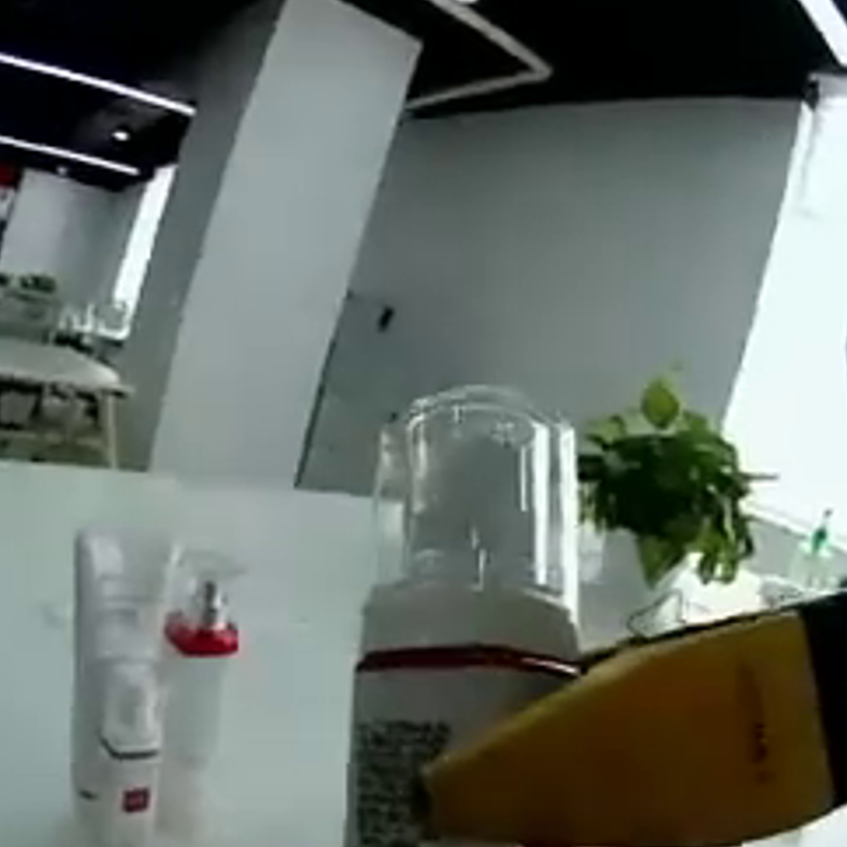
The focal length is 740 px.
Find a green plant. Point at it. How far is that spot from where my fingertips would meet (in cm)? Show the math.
Where the fingertips would meet: pixel (427, 815), depth ≈ 12.4 cm
Green plant: pixel (659, 467), depth ≈ 113.6 cm
Forward = object depth - fingertip depth = 113.6 - 12.4 = 101.2 cm
Right of the fingertips ≈ 34.8 cm
Down from the fingertips ≈ -15.0 cm
Distance = √(forward² + right² + down²) = √(101.2² + 34.8² + (-15.0)²) = 108.1 cm
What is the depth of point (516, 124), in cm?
326.9
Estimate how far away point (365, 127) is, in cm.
279.9
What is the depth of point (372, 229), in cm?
386.6
